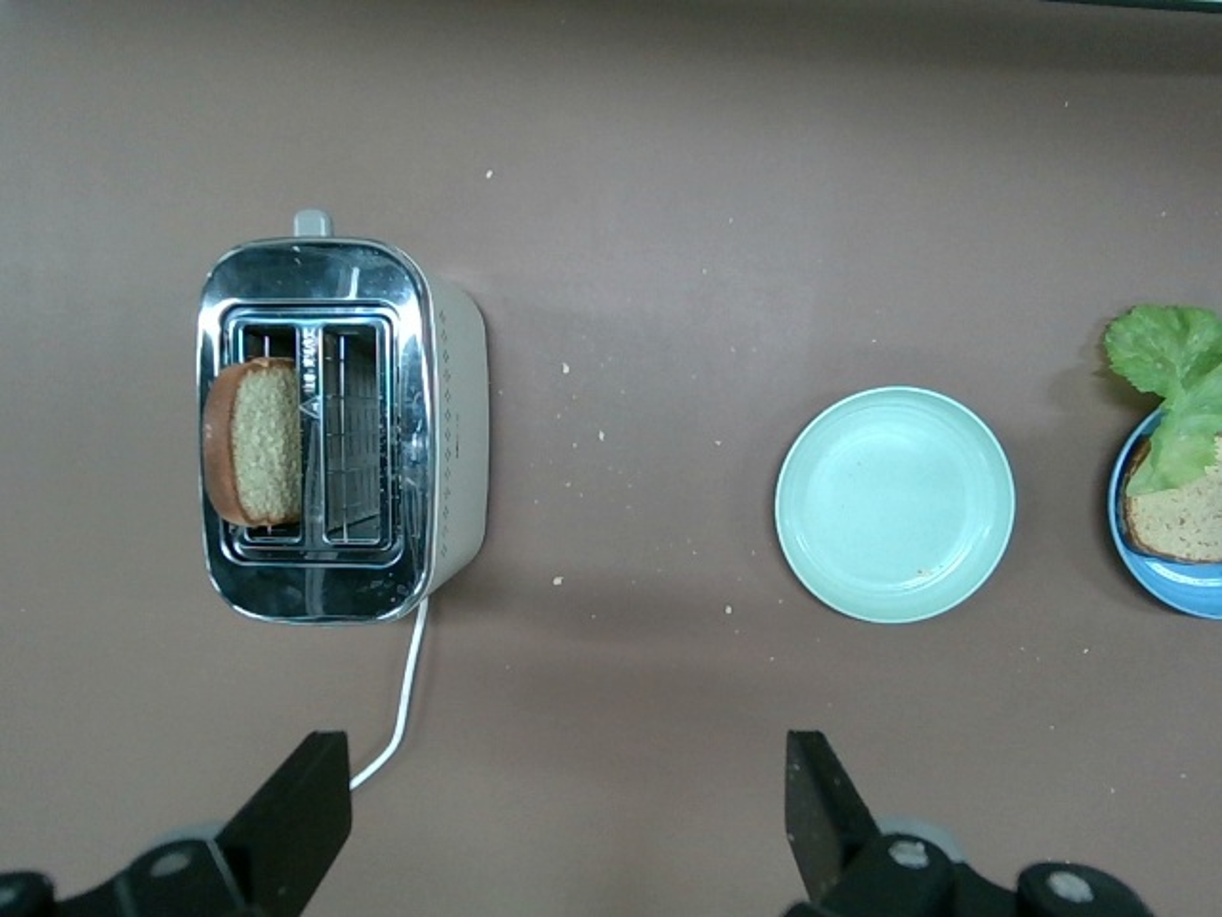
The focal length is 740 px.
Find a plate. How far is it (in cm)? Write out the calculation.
Pixel: (898, 482)
Edge pixels: (776, 504), (1012, 504)
Size in pixels = 1012 - 776 = 236 px
Real size: about 19.8 cm
Distance = focal length * real size / size in pixels = 740 * 19.8 / 236 = 62.1 cm
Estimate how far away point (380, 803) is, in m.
0.68
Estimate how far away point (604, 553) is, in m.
0.65
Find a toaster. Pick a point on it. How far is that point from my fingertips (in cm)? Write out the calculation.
Where the fingertips would meet: pixel (570, 746), depth: about 16.4 cm
Toaster: pixel (384, 342), depth: about 46.2 cm
Ahead = object depth - fingertip depth = 46.2 - 16.4 = 29.8 cm
Right of the fingertips: about -13.5 cm
Down from the fingertips: about -14.0 cm
Distance = sqrt(ahead^2 + right^2 + down^2) = sqrt(29.8^2 + (-13.5)^2 + (-14.0)^2) = 35.6 cm
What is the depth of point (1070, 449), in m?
0.63
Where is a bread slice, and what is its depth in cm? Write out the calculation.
Pixel: (252, 425)
Edge pixels: (252, 360), (252, 526)
Size in pixels = 526 - 360 = 166 px
Real size: about 10.1 cm
Distance = focal length * real size / size in pixels = 740 * 10.1 / 166 = 45.0 cm
